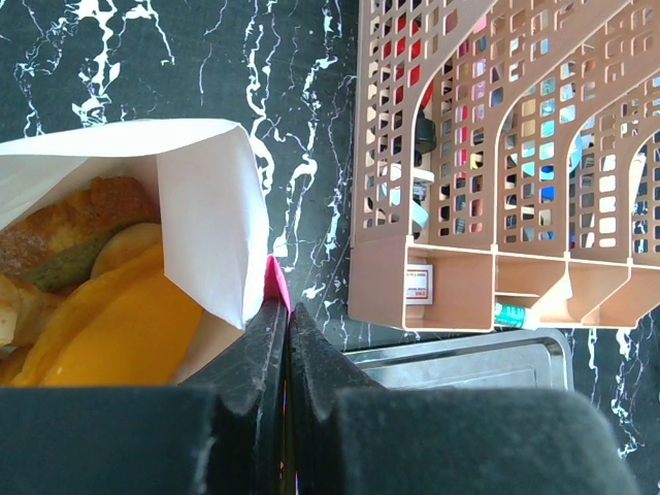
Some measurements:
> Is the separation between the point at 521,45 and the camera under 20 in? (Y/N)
Y
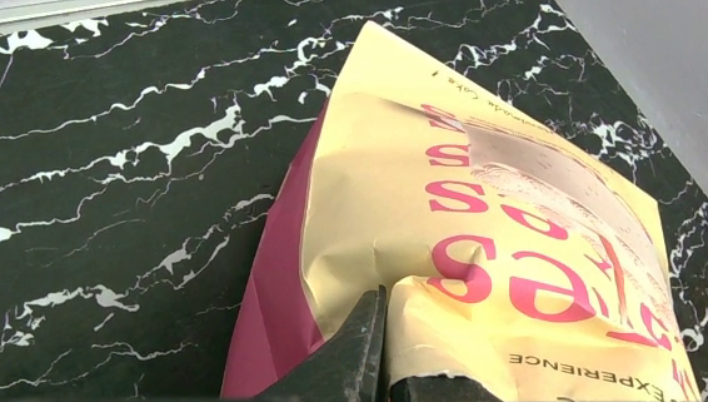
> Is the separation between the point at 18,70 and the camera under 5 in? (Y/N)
N
